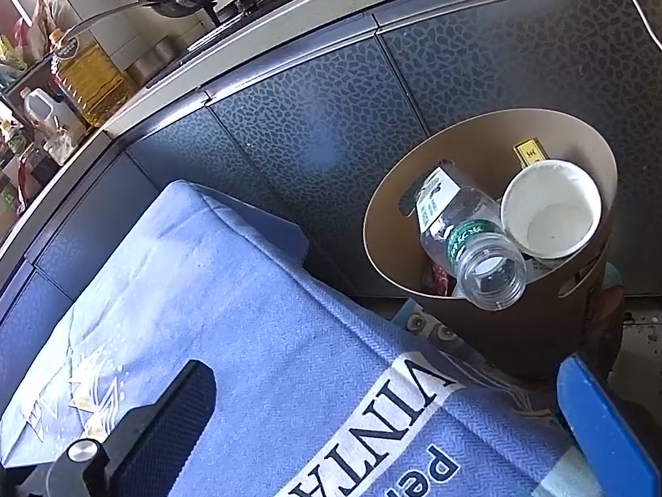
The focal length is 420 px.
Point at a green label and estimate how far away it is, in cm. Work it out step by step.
Pixel: (477, 225)
Edge pixels: (447, 255), (488, 220)
Span in the image = √((488 - 447)² + (255 - 220)²) = 54 px
Actual span ≈ 3.4 cm
Distance from the camera = focal length · actual span / span in the image = 420 · 3.4 / 54 = 26.4 cm
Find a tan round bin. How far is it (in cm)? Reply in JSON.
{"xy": [542, 321], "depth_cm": 30.1}
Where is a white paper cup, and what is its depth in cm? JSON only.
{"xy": [553, 203], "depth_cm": 27.4}
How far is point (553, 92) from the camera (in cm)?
48.1
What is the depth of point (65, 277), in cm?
75.3
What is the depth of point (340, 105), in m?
0.613
